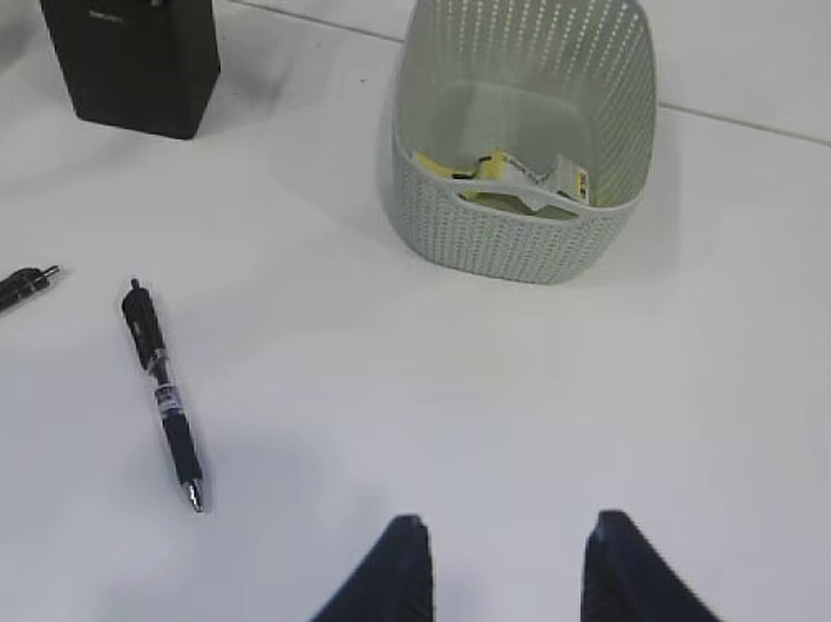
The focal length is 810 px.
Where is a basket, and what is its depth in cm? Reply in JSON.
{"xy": [523, 233], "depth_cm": 46.1}
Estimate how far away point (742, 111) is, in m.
0.648
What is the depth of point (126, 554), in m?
0.397
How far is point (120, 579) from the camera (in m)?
0.391
